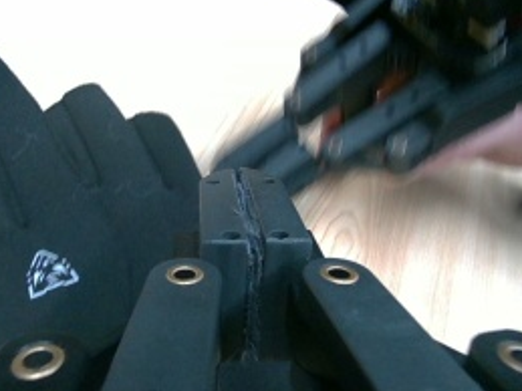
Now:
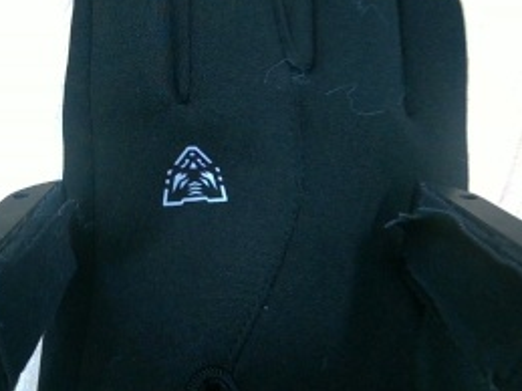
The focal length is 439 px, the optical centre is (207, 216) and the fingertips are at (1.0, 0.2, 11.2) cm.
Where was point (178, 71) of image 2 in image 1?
[13, 209]
